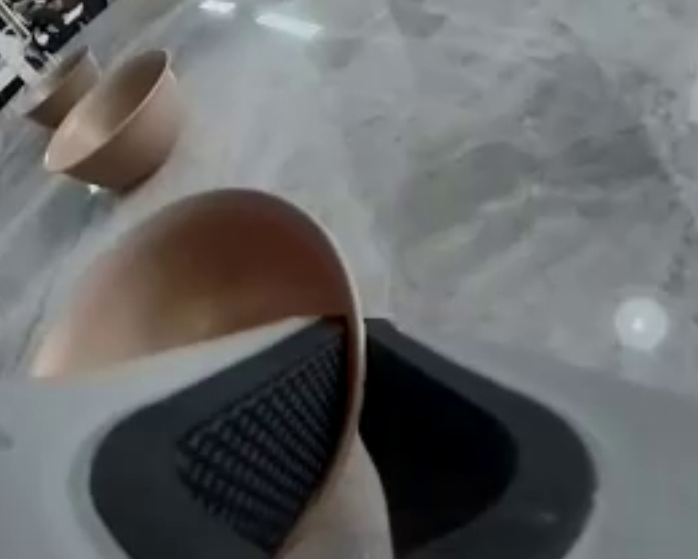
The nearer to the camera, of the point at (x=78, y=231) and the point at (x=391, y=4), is the point at (x=391, y=4).
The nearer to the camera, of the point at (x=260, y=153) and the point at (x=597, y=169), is the point at (x=597, y=169).
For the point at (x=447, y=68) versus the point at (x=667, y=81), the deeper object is the point at (x=447, y=68).
